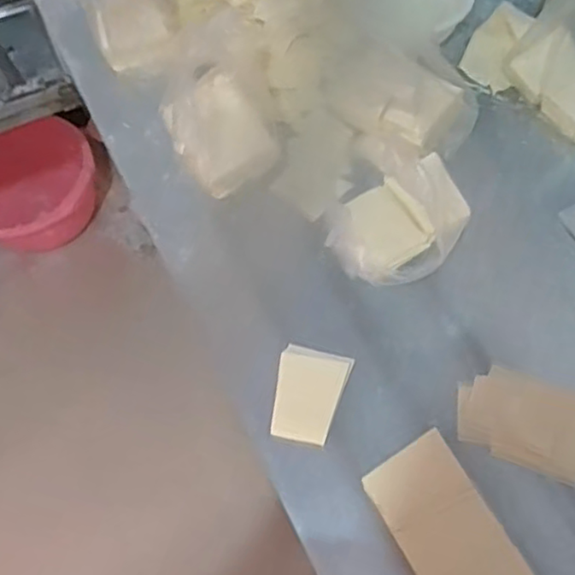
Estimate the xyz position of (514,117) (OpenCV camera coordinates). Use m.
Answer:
(0.343, -0.255, 0.952)

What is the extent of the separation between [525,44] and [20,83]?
1.007 m

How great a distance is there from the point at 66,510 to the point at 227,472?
0.468 meters

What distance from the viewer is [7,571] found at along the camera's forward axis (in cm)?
163.7

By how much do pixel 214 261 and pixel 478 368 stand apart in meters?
0.396

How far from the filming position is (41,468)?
5.496 feet

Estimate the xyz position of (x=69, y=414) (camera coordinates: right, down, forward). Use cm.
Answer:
(-58.2, 34.4, 171.4)

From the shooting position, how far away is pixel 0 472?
168.3 cm

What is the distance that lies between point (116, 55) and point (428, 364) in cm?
67.3

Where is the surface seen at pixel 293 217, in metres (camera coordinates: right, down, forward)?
(0.010, -0.095, 0.883)

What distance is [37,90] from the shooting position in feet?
4.569

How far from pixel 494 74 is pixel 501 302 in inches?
14.94

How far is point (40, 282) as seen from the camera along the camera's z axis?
1914 millimetres

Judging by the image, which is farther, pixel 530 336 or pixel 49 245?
pixel 49 245

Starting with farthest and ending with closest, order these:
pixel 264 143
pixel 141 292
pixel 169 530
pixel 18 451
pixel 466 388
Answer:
1. pixel 141 292
2. pixel 18 451
3. pixel 169 530
4. pixel 264 143
5. pixel 466 388

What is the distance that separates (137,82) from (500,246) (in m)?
0.616

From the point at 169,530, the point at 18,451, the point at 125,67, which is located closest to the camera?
the point at 125,67

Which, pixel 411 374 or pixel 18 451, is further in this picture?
pixel 18 451

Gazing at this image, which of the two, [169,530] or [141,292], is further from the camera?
[141,292]

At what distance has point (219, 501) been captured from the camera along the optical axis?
140.8 centimetres

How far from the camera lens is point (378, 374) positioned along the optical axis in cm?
78.8

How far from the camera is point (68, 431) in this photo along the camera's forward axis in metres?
1.666

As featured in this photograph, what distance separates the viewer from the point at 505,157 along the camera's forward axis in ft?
2.999
